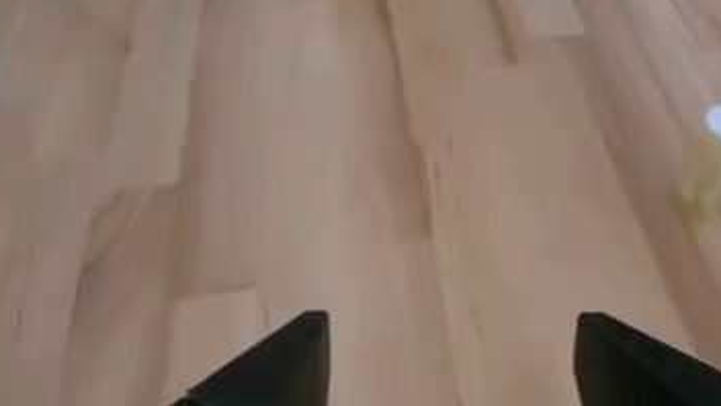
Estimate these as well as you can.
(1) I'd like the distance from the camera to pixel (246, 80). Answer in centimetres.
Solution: 44.5 centimetres
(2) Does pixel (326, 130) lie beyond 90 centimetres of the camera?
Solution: no
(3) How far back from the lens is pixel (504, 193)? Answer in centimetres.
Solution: 36.7 centimetres
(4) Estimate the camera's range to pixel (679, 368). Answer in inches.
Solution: 3.2 inches
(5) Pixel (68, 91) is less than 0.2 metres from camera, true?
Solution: no
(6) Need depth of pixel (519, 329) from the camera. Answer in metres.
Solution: 0.312 metres
